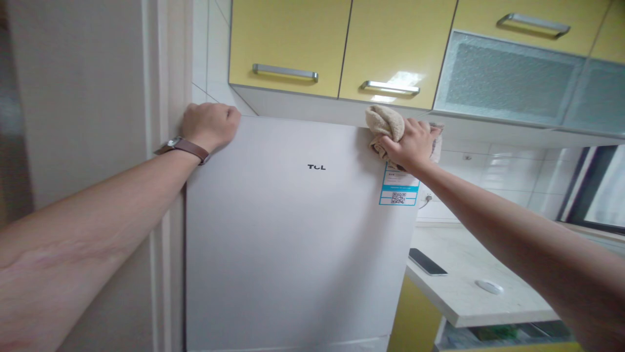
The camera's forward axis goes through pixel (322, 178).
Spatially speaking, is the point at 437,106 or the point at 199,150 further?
the point at 437,106

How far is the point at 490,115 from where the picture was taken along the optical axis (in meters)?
0.595

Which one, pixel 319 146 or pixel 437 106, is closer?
pixel 319 146

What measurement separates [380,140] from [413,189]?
18.9 cm

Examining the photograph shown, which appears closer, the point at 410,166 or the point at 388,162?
the point at 410,166

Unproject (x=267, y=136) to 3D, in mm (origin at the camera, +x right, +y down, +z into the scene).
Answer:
(-111, -112, 306)

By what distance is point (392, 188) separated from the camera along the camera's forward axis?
0.363 meters

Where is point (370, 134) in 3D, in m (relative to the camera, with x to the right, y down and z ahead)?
(0.104, -0.126, 0.328)

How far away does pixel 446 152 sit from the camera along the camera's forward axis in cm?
101.9

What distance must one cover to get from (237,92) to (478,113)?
88.4 centimetres

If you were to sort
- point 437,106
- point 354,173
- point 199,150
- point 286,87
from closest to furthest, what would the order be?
point 199,150 < point 354,173 < point 286,87 < point 437,106

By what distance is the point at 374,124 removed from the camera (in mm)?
294

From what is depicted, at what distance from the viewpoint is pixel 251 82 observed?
476 mm

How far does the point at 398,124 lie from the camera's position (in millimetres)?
280

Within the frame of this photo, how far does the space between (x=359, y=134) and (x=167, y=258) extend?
53.6 cm

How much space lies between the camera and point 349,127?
12.70 inches

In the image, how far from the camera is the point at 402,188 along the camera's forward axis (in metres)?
0.367

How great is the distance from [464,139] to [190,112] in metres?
1.392

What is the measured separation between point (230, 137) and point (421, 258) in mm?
878

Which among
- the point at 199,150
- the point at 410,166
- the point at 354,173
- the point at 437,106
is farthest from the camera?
the point at 437,106

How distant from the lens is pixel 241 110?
525 millimetres

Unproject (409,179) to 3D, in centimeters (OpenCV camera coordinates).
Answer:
(21.3, 0.3, 36.7)

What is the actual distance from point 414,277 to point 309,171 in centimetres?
64.9
